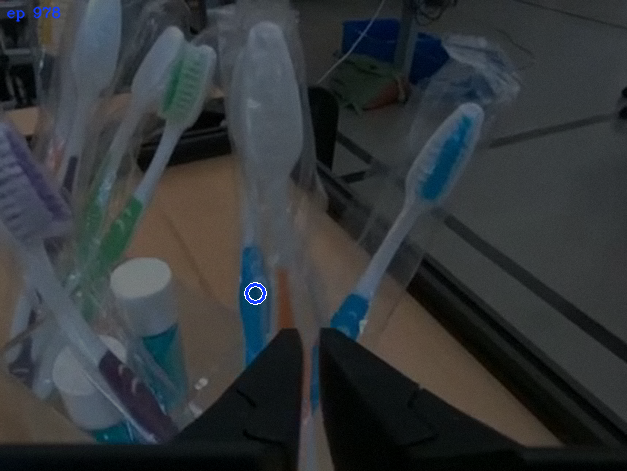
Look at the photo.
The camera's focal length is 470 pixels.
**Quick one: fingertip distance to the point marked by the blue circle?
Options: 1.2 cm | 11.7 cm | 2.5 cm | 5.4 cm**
5.4 cm

